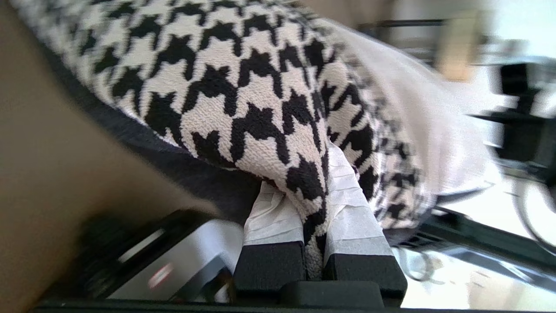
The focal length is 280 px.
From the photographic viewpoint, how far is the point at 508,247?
0.452 metres

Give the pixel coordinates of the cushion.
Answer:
(243, 96)
